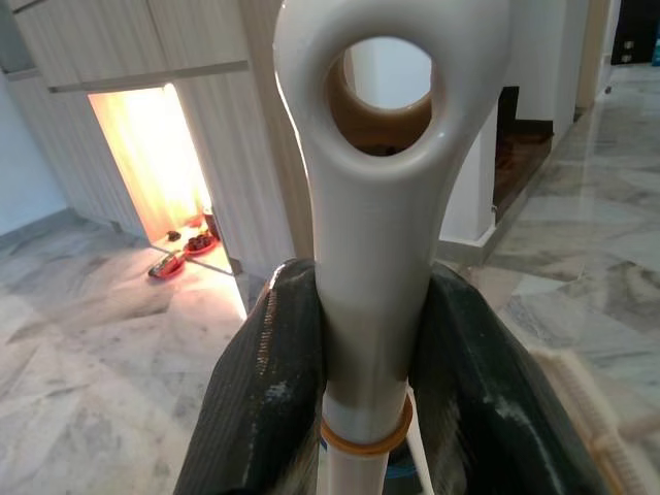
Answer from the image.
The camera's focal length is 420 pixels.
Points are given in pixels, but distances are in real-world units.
| Distance (point [330, 377], point [432, 334]) | 0.025 m. |
| point [124, 422] z-depth | 1.085 m. |
| lens-to-point [194, 35] distance | 1.122 m. |
| point [163, 435] depth (from camera) | 1.034 m. |
| real distance point [351, 468] to point [629, 434] | 1.031 m. |
